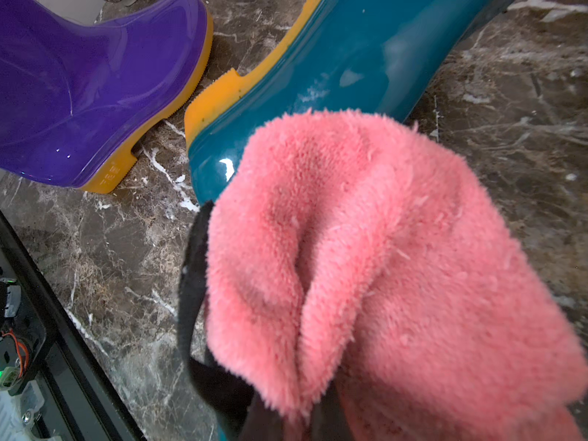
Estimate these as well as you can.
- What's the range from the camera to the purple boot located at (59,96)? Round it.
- Around 23 centimetres.
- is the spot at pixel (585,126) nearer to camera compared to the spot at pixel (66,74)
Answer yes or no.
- Yes.
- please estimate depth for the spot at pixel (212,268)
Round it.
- Around 8 centimetres.
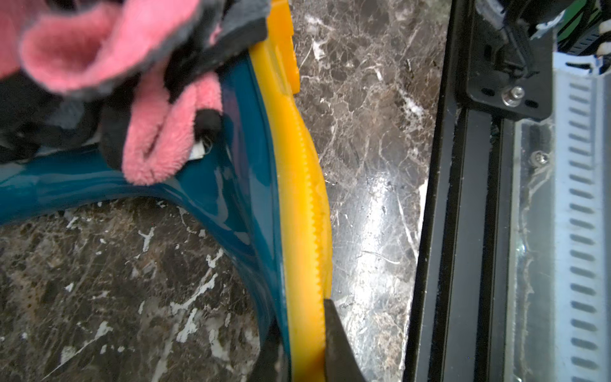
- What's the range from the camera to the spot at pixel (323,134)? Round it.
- Around 17 centimetres.
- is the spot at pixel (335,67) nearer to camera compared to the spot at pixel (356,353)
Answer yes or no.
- No.
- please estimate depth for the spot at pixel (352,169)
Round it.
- Around 16 centimetres.
